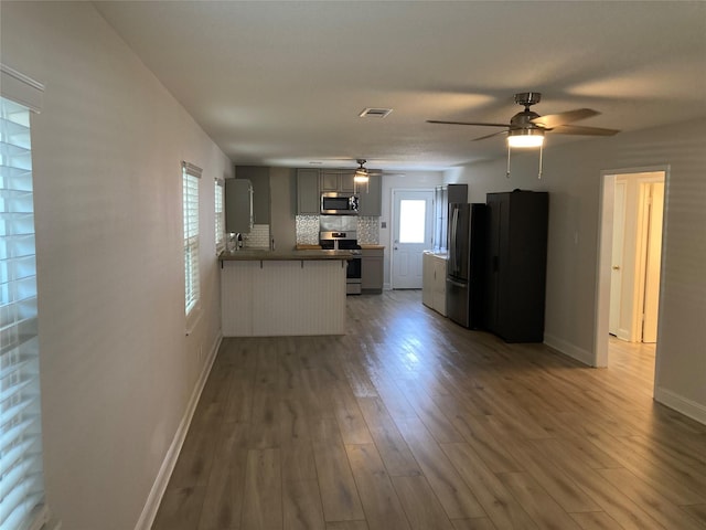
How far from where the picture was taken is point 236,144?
21.3 feet

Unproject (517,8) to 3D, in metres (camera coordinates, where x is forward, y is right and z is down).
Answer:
(2.08, 0.63, -0.97)

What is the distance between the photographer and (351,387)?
5.14 metres

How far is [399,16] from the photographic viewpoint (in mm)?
2148

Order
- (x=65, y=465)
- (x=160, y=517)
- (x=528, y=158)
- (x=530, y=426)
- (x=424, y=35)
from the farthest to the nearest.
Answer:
(x=528, y=158)
(x=530, y=426)
(x=160, y=517)
(x=424, y=35)
(x=65, y=465)

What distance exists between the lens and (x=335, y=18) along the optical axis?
7.15ft

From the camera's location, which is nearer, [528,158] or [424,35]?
[424,35]

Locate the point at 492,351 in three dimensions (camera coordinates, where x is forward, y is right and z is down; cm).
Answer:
(649, 165, 103)

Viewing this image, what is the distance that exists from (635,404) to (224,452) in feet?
11.5

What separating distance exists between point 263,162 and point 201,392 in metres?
5.21

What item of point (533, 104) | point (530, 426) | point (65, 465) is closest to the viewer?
point (65, 465)

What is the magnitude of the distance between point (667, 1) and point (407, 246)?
9.41 meters

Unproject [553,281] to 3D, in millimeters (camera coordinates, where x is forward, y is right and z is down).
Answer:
(6676, 2439, 195)

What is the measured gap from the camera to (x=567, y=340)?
6371 millimetres

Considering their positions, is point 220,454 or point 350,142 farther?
point 350,142

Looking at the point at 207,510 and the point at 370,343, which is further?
the point at 370,343

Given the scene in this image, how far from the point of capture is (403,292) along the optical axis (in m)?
11.1

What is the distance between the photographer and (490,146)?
637 centimetres

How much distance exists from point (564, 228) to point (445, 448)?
3.63 m

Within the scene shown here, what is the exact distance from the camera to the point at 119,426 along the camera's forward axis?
94.6 inches

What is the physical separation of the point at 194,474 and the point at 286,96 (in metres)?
2.50

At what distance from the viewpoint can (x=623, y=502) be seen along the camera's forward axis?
3154 millimetres

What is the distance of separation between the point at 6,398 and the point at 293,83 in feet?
7.99
